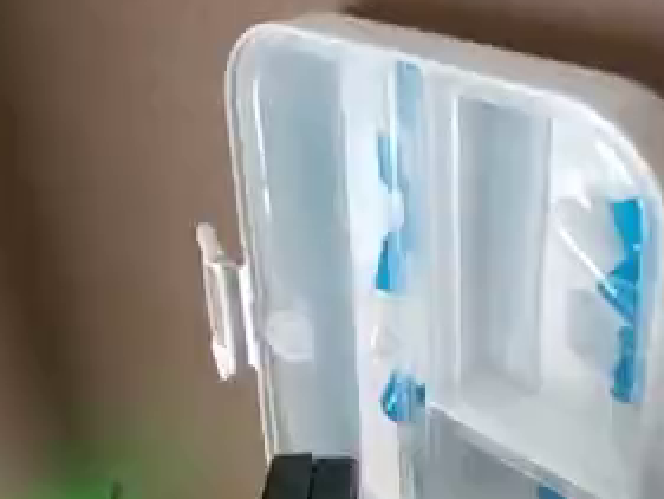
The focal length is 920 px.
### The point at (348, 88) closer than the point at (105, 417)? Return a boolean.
True

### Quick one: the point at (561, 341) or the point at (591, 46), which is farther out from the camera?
point at (561, 341)

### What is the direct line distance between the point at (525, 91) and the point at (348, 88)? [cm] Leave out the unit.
4.1

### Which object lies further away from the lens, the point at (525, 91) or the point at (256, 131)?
point at (256, 131)

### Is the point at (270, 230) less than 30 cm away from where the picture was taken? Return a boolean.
True

